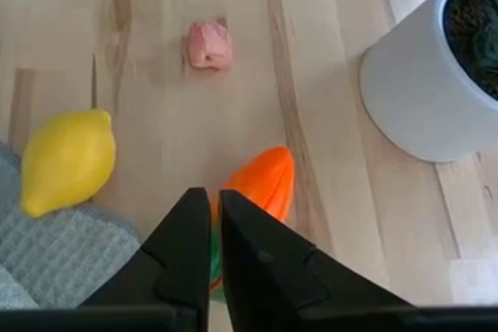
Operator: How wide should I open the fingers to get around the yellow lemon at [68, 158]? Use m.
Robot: 0.043 m
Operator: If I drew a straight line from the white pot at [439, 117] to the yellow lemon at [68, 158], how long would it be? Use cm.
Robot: 21.4 cm
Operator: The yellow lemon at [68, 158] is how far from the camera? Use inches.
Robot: 8.7 in
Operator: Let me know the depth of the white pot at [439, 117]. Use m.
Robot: 0.277 m
